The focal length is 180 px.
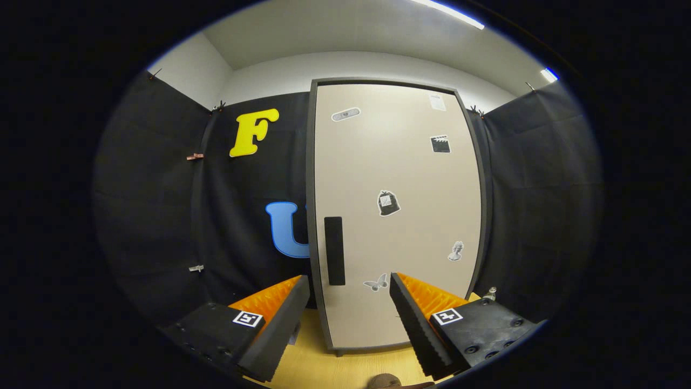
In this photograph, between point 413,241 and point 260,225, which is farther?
point 260,225

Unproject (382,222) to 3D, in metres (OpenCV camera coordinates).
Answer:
(0.060, 0.044, 0.319)

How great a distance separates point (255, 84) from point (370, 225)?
1.303 m

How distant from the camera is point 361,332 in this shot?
1.036ft

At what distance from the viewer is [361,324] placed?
31.6cm

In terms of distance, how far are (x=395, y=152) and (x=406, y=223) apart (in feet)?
0.524

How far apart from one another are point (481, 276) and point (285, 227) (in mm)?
1380

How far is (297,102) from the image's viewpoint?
2.672 feet

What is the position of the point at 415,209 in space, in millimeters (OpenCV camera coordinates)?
(126, 17, 321)

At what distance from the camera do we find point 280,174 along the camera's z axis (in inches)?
31.50

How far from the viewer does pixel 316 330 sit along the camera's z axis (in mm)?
535

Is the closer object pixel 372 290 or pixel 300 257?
pixel 372 290

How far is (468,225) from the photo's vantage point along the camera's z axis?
32.0cm

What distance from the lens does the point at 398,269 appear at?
1.044 ft

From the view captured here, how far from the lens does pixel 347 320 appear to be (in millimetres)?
315

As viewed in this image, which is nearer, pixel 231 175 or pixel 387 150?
pixel 387 150

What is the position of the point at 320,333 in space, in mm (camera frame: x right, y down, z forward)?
(-117, 617, 521)

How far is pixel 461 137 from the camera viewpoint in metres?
0.325

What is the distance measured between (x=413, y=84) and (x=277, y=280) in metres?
1.068

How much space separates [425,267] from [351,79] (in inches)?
20.26

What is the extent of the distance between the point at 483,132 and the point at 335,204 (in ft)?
4.377
